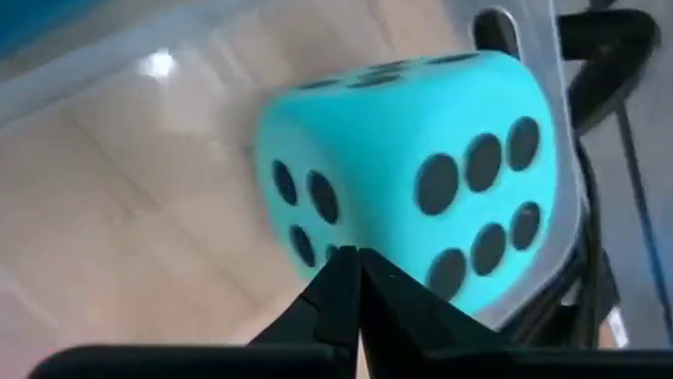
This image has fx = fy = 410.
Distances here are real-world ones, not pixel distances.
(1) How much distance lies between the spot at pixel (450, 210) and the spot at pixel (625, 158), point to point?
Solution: 235.0 cm
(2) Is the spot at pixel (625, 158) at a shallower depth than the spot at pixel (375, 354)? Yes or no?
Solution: no
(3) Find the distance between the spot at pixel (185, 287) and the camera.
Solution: 17.4 cm
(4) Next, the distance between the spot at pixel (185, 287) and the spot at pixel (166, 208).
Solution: 3.7 cm
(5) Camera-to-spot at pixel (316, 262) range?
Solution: 14.0 cm
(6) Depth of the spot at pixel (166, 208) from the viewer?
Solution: 16.3 cm
